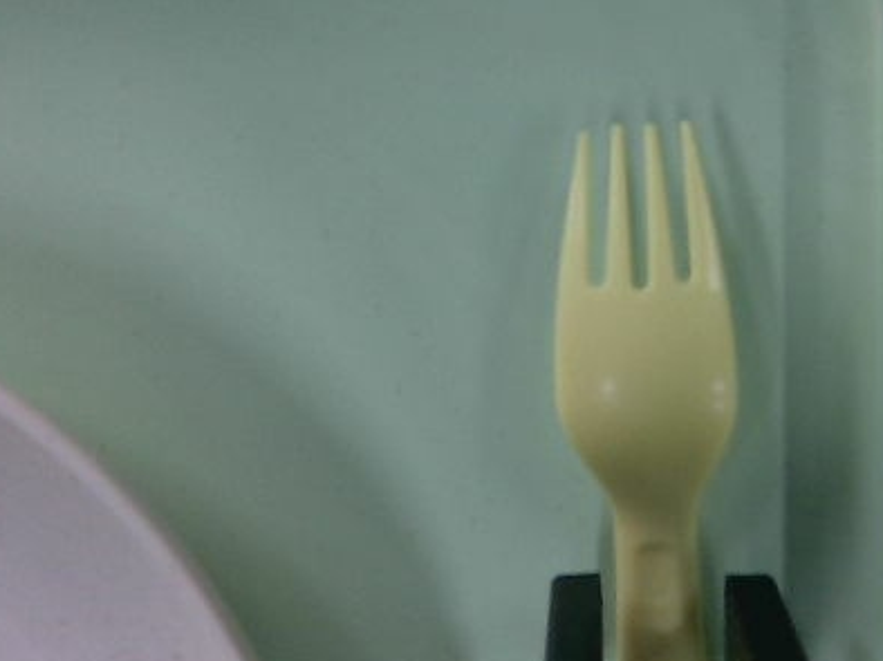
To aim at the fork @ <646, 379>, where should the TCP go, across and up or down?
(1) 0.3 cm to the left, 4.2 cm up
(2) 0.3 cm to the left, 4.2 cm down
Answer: (1)
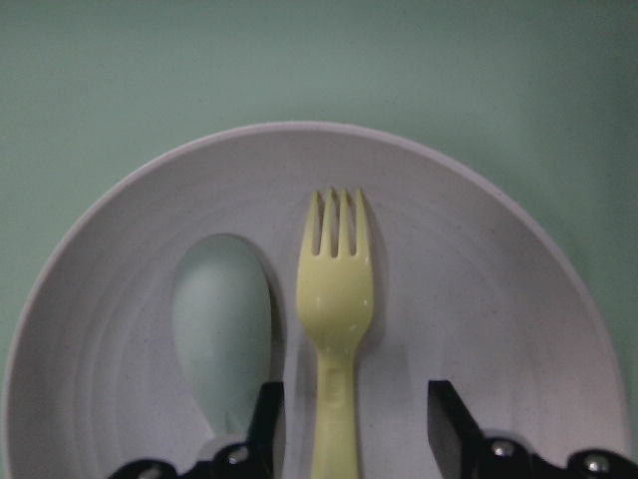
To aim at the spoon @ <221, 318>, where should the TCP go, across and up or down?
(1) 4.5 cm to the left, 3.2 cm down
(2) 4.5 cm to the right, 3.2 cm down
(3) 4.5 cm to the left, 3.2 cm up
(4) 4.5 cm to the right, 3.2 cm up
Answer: (3)
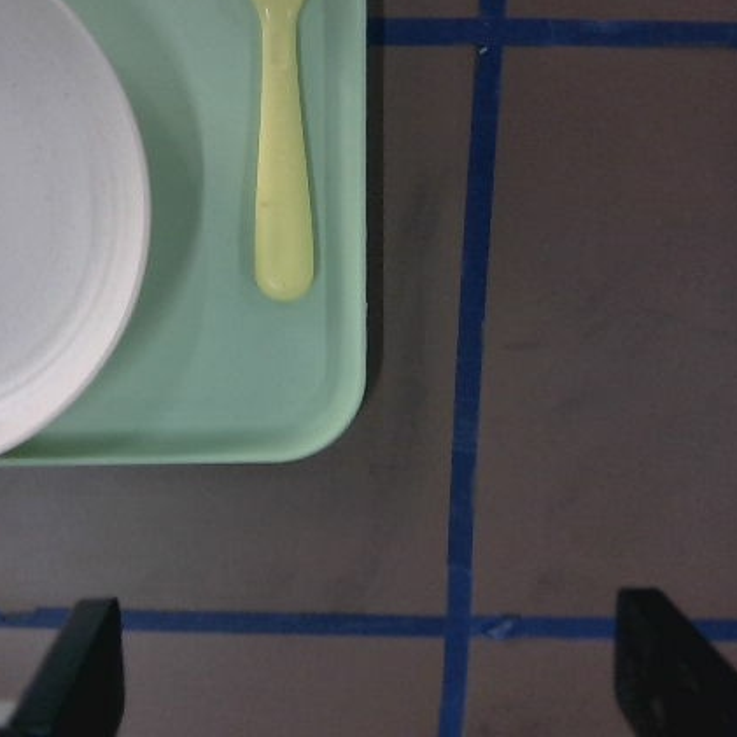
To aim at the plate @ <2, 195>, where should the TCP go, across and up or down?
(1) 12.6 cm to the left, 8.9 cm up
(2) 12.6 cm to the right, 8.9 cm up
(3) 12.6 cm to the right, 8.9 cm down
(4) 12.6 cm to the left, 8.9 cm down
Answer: (1)
